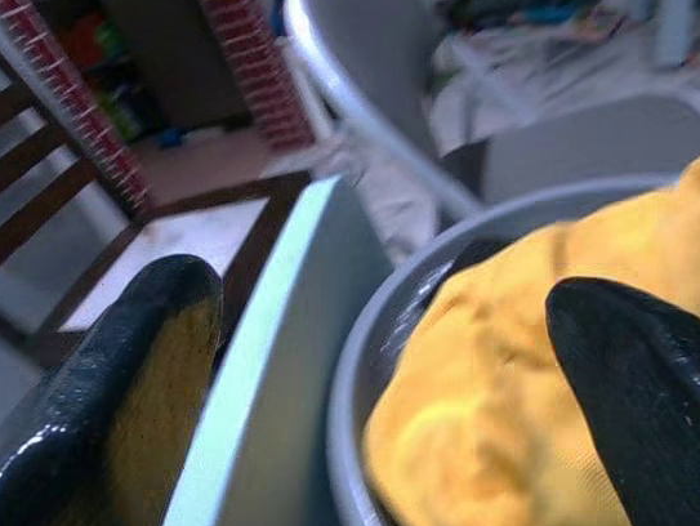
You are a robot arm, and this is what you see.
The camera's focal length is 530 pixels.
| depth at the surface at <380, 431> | 29.1 cm |
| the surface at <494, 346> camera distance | 25.0 cm |
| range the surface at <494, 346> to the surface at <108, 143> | 112.6 cm |
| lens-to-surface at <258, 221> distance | 87.9 cm |
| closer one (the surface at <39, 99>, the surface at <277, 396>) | the surface at <277, 396> |
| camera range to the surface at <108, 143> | 114.9 cm |
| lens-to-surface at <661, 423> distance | 6.8 cm |
